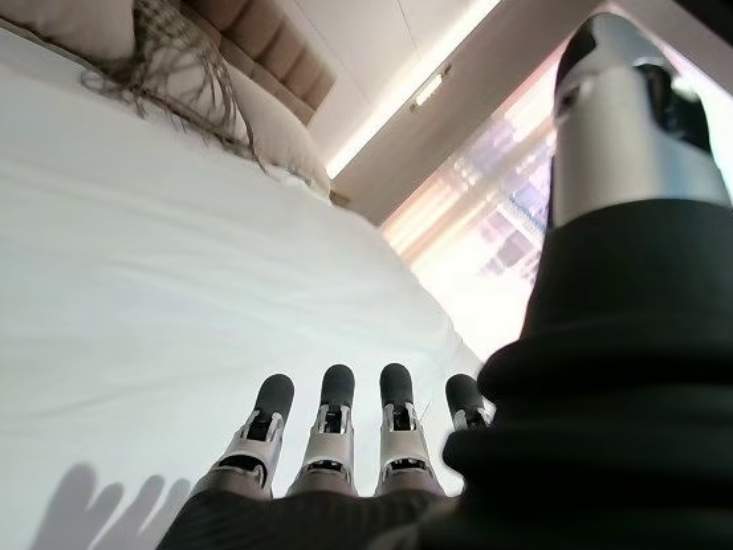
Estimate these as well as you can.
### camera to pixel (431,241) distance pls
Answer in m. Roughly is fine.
Around 3.1 meters

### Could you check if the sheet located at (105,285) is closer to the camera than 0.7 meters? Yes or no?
Yes

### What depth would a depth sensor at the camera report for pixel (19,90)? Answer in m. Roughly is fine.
Around 0.5 meters

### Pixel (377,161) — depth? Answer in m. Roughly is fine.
Around 3.0 meters

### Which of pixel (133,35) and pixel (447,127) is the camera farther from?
Pixel (447,127)

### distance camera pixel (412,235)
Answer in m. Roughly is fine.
Around 3.1 meters

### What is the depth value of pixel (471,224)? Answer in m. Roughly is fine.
Around 3.0 meters

